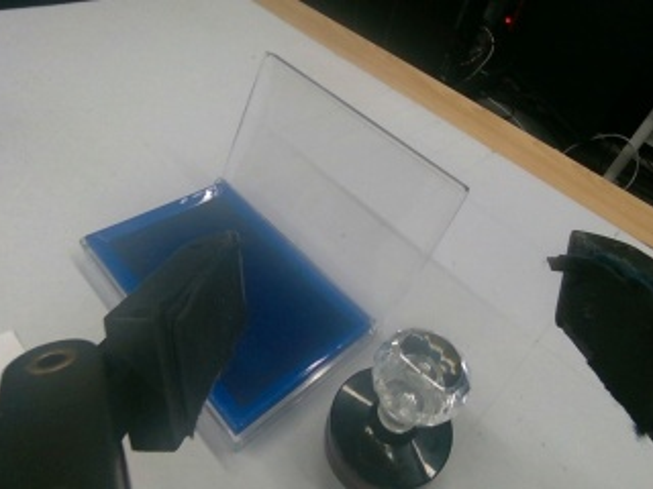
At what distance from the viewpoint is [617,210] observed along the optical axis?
1.244 feet

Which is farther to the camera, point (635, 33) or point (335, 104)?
point (635, 33)

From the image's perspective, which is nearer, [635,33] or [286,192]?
[286,192]

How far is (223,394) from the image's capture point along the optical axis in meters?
0.192

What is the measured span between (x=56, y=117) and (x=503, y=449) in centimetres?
35.4

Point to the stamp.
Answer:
(392, 422)

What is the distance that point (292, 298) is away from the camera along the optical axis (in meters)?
0.230

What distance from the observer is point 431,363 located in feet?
0.480

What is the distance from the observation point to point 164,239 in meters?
0.247

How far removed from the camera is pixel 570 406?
223 millimetres

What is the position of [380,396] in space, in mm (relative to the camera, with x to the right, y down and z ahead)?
(18, 51, 148)

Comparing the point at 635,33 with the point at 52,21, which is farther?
the point at 635,33

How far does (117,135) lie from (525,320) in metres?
0.300

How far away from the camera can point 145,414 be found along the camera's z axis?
0.069 m

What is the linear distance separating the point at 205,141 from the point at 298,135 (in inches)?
4.38

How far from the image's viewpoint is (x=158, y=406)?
0.226ft

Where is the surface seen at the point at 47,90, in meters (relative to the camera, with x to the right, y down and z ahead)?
(-0.206, -0.115, 0.348)

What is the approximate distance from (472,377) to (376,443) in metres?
0.079
